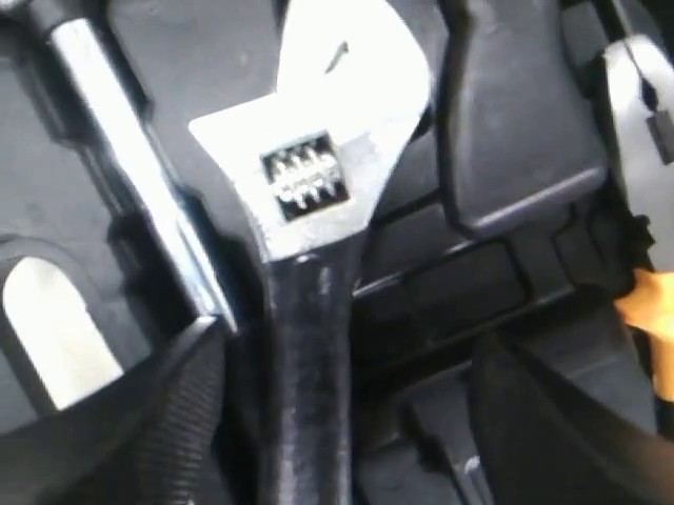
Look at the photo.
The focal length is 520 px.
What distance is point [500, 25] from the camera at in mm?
107
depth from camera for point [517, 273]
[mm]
125
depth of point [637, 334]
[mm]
124
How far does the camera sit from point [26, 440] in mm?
66
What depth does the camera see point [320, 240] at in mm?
112
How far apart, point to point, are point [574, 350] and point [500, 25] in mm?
71
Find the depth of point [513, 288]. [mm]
125
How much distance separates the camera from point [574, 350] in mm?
115
